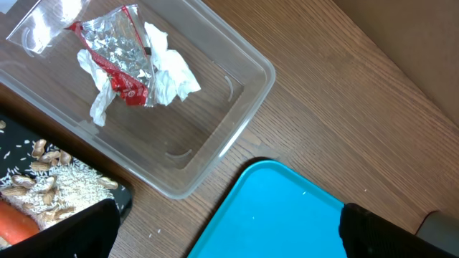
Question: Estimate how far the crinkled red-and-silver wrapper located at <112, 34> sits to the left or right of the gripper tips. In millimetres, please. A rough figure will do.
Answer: 138mm left.

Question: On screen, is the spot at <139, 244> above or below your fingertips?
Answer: Below.

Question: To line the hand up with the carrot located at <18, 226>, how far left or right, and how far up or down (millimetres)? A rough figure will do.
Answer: 261mm left and 160mm down.

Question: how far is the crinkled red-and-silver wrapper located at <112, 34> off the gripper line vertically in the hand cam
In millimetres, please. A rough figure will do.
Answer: 53mm up.

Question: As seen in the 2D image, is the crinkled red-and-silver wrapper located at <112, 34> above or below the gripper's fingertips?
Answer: Above.

